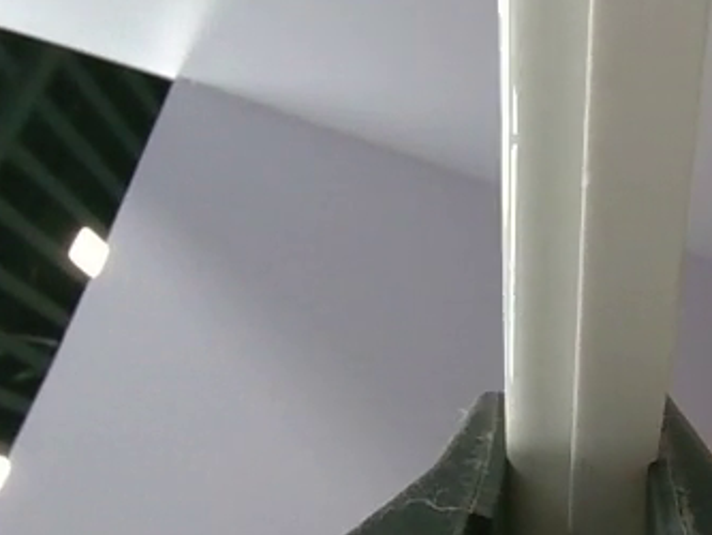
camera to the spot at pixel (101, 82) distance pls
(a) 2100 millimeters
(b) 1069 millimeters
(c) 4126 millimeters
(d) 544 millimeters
(c) 4126 millimeters
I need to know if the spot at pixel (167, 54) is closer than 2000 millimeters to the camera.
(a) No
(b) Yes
(b) Yes
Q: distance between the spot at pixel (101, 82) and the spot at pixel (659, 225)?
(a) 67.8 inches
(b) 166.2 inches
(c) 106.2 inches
(b) 166.2 inches
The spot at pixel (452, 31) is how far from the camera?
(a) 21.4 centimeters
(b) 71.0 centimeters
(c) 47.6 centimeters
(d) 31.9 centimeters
(b) 71.0 centimeters
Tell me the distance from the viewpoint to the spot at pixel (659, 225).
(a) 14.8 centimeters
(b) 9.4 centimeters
(b) 9.4 centimeters
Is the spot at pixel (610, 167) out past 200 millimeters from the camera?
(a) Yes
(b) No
(b) No
